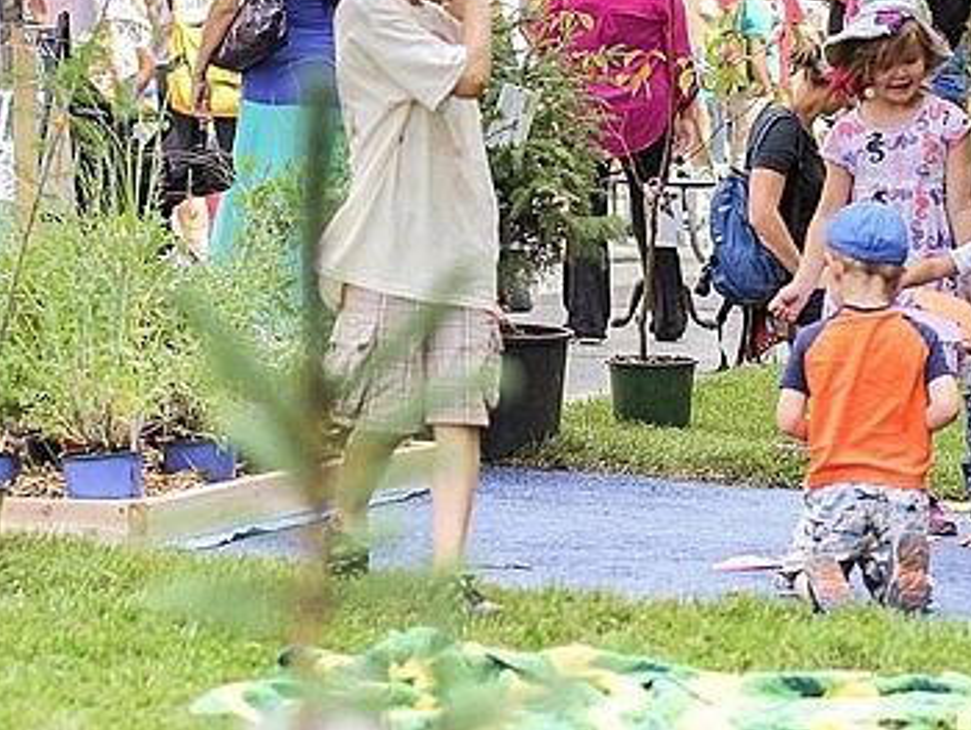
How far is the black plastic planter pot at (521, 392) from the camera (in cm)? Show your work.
Edge pixels: (537, 323), (515, 459)
Physical size: about 39.0 cm
Size in the image = sqrt((537 - 515)^2 + (459 - 323)^2) = 138 px
Focal length: about 3220 px
Distance from the camera = focal length * physical size / size in the image = 3220 * 39.0 / 138 = 910.0 cm
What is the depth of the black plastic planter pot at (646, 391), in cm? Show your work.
Edge pixels: (610, 390), (694, 390)
Physical size: about 25.8 cm
Size in the image = 694 - 610 = 84 px
Distance from the camera = focal length * physical size / size in the image = 3220 * 25.8 / 84 = 989.0 cm
